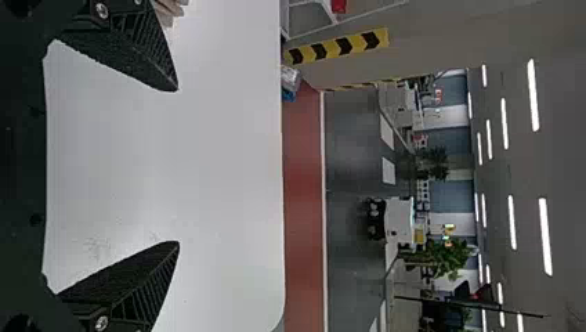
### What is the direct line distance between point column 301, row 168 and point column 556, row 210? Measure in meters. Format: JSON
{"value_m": 4.561}

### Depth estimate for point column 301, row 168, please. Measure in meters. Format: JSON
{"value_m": 2.639}

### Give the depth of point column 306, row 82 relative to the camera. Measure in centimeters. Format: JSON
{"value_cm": 279.8}

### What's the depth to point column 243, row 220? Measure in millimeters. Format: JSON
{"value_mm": 421}

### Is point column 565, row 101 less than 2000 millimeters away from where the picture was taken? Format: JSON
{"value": false}

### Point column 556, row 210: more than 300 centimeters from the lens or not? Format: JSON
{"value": true}

